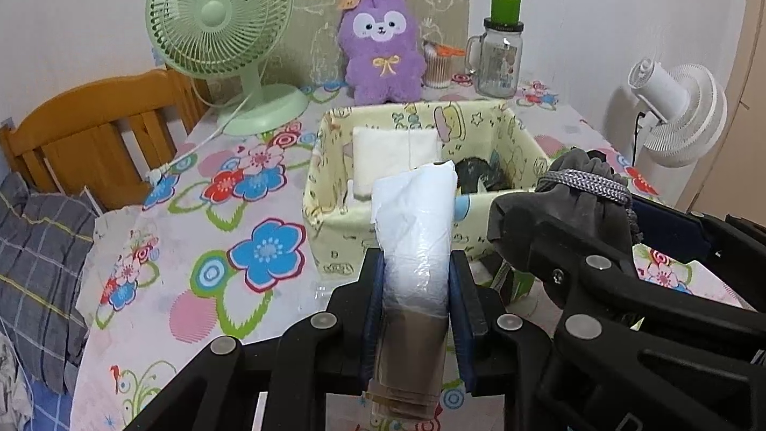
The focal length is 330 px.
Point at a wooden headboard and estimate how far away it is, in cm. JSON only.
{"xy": [140, 96], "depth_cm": 53.6}
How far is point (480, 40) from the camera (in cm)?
55.7
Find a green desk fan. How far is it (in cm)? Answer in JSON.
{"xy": [218, 8], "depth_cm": 33.3}
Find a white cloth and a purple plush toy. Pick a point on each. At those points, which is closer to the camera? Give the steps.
White cloth: at (382, 152), depth ≈ 33.5 cm
Purple plush toy: at (376, 38), depth ≈ 52.3 cm
Depths: 33.5 < 52.3
Closer to the camera: white cloth
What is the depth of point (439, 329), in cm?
9.8
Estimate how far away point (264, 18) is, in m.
0.380
